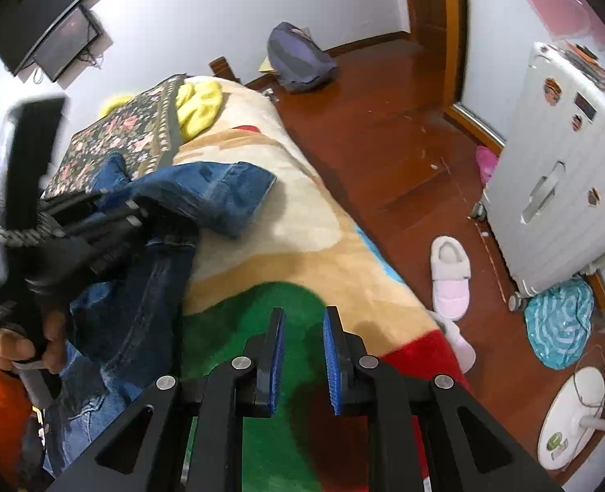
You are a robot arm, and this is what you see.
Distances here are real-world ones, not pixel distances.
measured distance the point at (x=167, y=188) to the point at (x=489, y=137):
107.0 centimeters
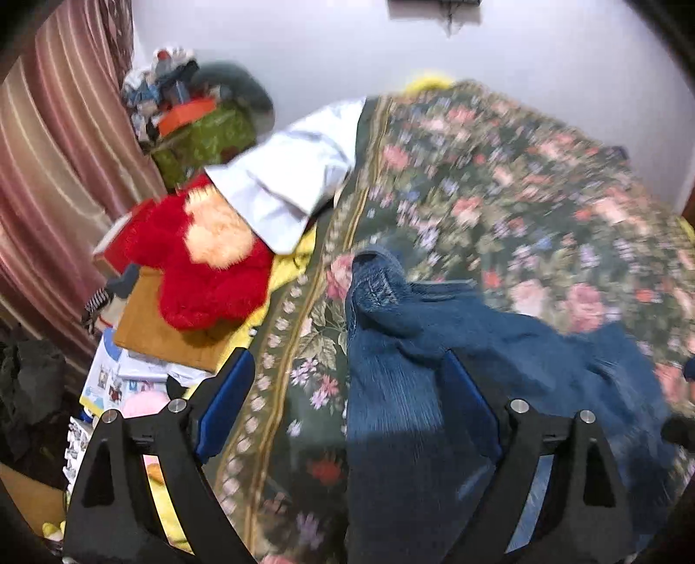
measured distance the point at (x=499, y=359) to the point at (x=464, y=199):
28.7 centimeters
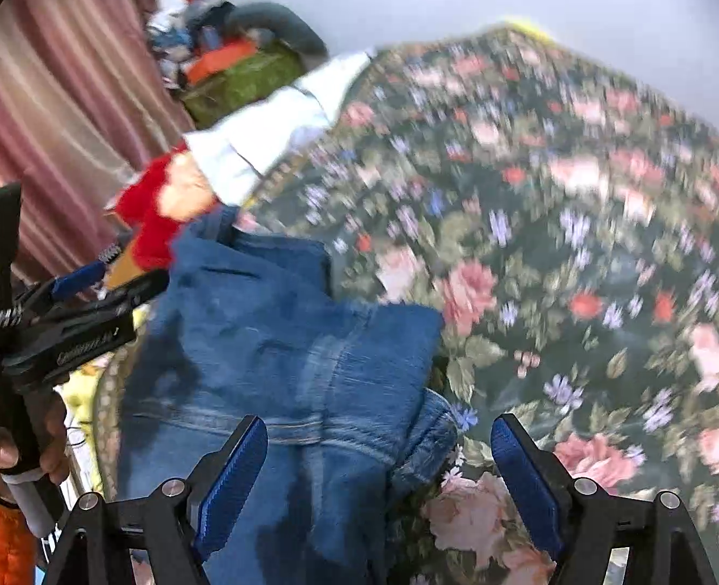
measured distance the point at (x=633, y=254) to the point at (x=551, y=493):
19.7 centimeters
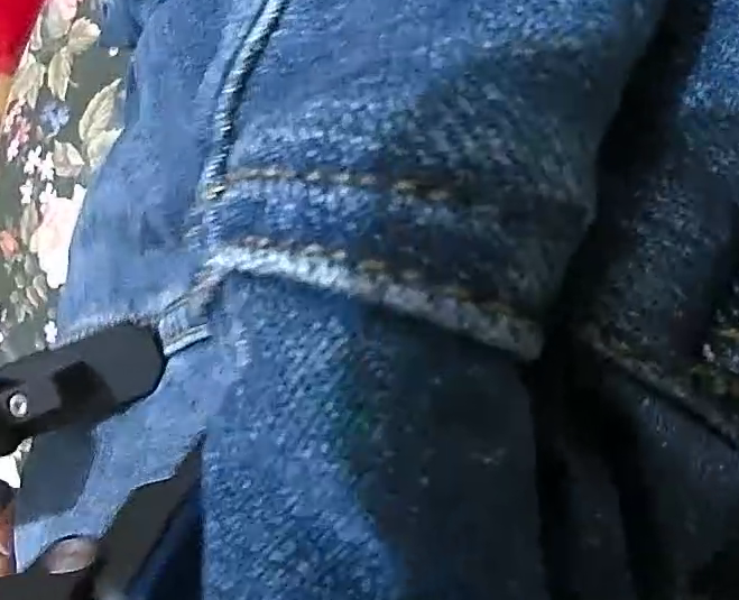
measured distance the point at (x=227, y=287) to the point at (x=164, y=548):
3.8 centimeters
